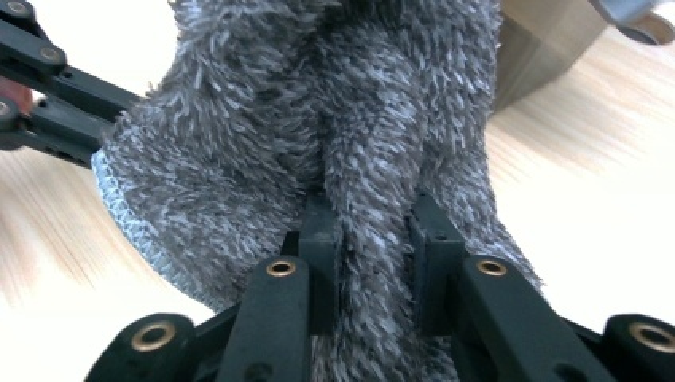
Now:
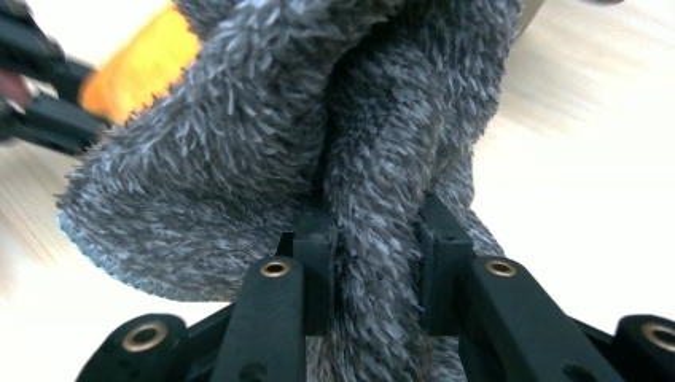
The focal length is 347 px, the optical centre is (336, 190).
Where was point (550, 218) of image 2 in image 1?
[591, 270]
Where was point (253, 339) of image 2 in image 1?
on the gripper
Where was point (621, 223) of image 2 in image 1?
[667, 282]
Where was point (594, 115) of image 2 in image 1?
[639, 163]
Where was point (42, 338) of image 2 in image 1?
[69, 353]
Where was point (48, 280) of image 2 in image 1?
[78, 293]
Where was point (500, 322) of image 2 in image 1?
on the gripper
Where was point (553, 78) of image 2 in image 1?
[597, 120]
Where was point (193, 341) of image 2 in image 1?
on the gripper
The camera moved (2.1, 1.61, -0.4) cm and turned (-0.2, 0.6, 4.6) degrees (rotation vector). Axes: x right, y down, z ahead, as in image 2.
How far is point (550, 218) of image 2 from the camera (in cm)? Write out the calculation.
Match in image 1: (591, 270)
Lens distortion: small
With the camera's turn undone = (591, 270) rotated by (0.2, -0.6, -4.6) degrees = (591, 248)
Shift in x = 591 - 550 = 41 px
Pixels from centre = 591 - 336 = 255 px
Depth = (focal length × move right - pixels from centre × move ahead) / shift = (347 × 2.1 - 255 × (-0.4)) / 41 = (728.7 - (-102)) / 41 = 830.7 / 41 = 20.3 cm
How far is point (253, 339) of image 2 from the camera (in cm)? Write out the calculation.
Match in image 1: it moves with the camera, so can't triangulate
Estimated depth ≈ 5.2 cm
